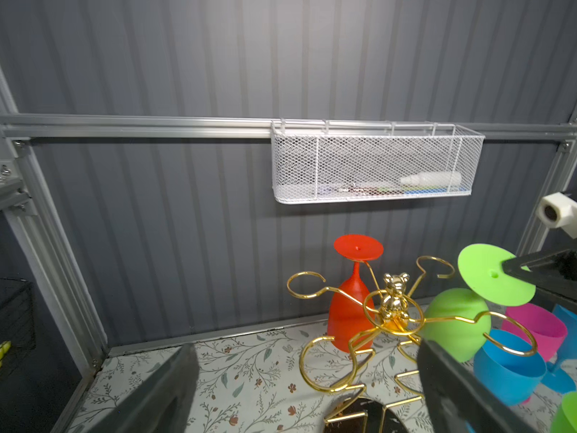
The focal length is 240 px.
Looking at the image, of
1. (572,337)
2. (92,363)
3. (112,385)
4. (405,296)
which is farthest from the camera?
(92,363)

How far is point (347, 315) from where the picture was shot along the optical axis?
38.4 cm

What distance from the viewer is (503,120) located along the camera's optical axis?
1.772 feet

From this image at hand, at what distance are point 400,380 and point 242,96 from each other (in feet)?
2.024

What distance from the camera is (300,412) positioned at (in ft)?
1.486

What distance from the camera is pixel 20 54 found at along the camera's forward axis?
40.5 cm

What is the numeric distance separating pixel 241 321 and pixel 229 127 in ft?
1.510

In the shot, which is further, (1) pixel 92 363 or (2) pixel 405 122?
(1) pixel 92 363

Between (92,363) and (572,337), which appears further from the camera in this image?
(92,363)

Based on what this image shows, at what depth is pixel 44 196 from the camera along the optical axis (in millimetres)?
475

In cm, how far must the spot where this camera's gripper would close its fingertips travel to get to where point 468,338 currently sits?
30.2

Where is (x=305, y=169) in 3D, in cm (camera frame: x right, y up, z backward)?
(3.0, 7.2, -39.2)

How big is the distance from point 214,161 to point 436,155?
1.386 ft

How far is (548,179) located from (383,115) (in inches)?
21.52

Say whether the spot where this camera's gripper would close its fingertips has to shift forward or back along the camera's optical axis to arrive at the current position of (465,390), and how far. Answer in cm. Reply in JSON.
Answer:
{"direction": "back", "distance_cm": 3.0}

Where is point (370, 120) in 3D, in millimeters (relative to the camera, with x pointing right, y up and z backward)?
(176, 191, -503)

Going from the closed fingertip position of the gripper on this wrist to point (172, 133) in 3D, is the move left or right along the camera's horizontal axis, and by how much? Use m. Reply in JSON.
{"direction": "left", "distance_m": 0.209}

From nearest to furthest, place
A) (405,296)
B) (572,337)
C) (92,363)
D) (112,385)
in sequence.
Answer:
(405,296)
(572,337)
(112,385)
(92,363)

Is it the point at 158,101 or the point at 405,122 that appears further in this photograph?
the point at 405,122

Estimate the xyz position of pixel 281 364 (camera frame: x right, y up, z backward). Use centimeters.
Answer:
(-1.4, -30.6, -53.8)

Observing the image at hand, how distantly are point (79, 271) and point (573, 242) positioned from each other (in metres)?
0.806

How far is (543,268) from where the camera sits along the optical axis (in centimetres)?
24.6

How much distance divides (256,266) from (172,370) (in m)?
0.529

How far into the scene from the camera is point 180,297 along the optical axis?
1.985 ft

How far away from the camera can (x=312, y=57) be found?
446mm

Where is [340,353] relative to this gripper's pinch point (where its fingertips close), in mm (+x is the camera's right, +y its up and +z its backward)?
(115, -246, -458)

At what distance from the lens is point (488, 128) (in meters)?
0.530
